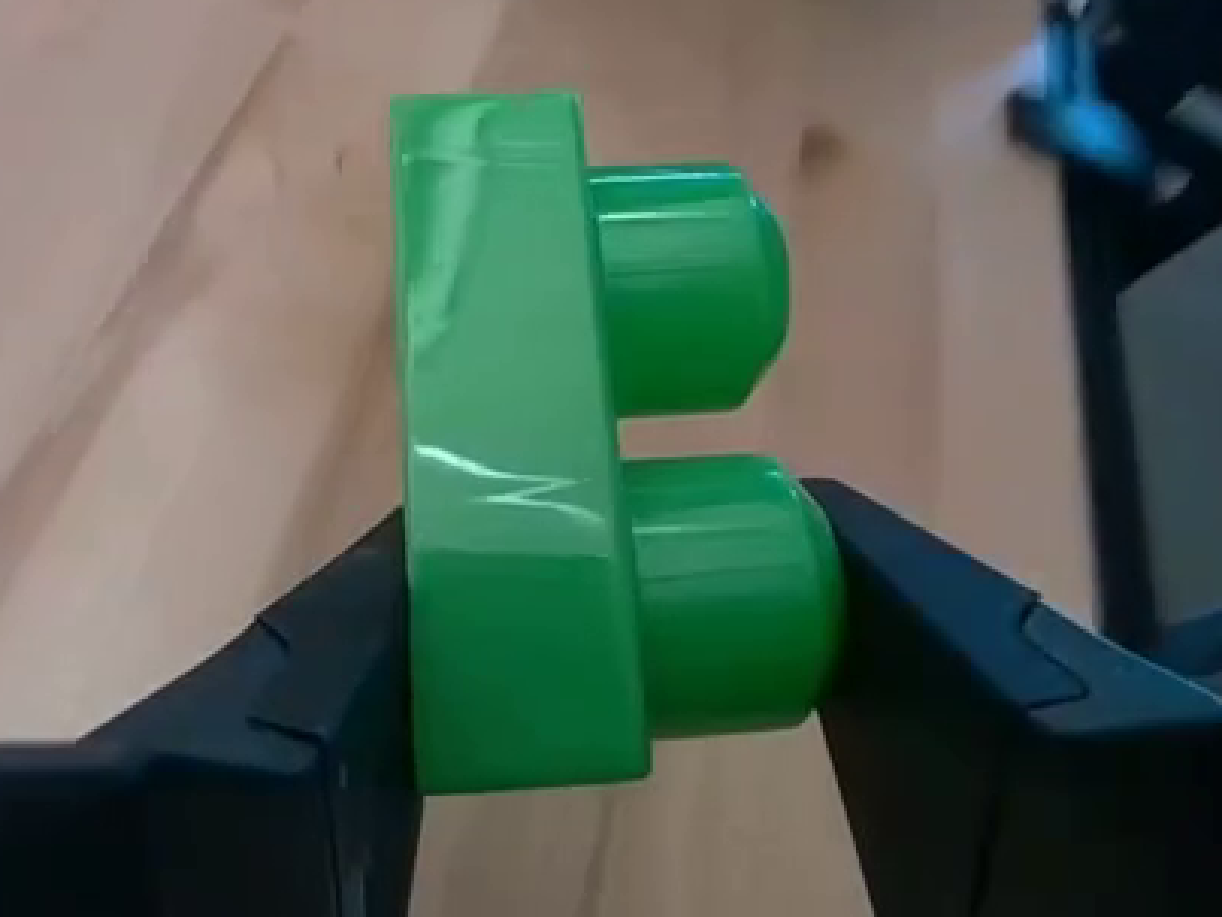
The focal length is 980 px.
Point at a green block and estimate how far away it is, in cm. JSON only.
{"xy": [624, 582], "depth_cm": 7.3}
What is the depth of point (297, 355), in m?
0.196
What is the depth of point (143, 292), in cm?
19.2
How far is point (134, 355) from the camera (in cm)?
18.5
